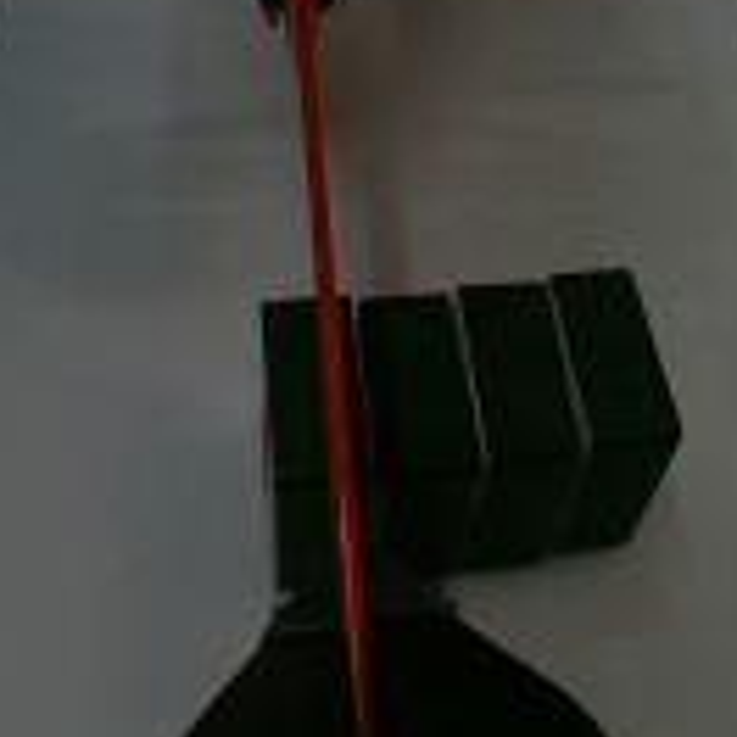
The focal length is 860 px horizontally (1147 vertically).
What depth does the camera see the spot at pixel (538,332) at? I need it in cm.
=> 16.7
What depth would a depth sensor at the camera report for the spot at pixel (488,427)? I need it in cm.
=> 15.7
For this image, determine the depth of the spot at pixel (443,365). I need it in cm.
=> 16.2
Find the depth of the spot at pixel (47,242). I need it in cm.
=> 21.3
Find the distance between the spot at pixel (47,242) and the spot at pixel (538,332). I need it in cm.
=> 12.2
